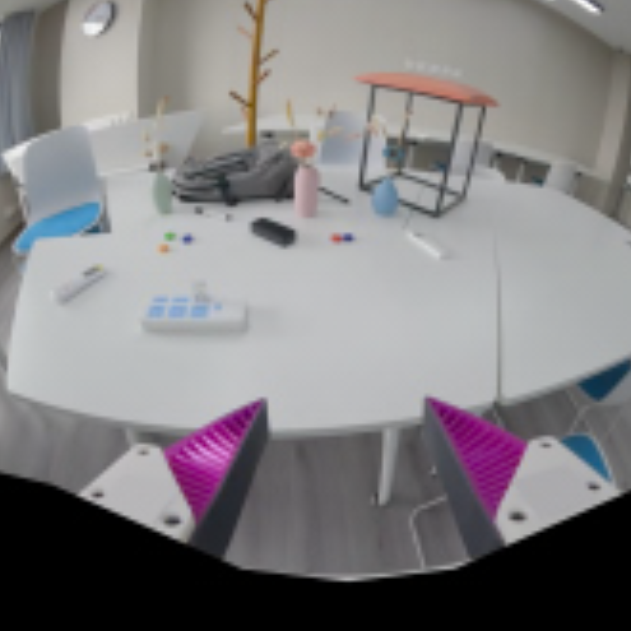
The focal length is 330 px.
From where this photo was taken, how far away is the red-topped metal rack @ column 426, row 135?
The depth is 247.3 cm.
Distance from the red-topped metal rack @ column 426, row 135 to the pale boxed pack @ column 181, row 311?
269.7 cm or so.
Is the large white table @ column 361, row 319 more remote from the camera than the point at column 151, row 372? True or false?
true
The wooden coat stand @ column 258, row 55 vs the pale boxed pack @ column 181, row 311: is the first one nearer the camera? True or false?
false
